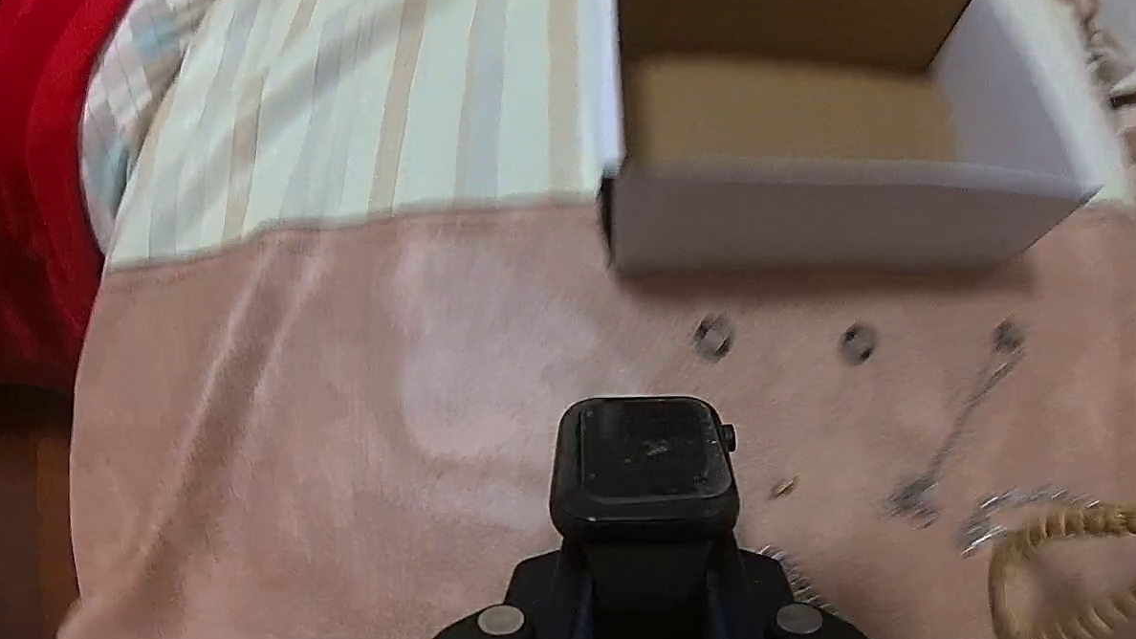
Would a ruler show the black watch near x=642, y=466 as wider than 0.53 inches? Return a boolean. true
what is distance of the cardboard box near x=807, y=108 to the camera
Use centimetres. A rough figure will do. roughly 25 centimetres
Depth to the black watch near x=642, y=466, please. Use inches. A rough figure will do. roughly 4 inches
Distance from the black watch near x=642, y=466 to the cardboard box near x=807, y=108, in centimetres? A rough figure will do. roughly 21 centimetres
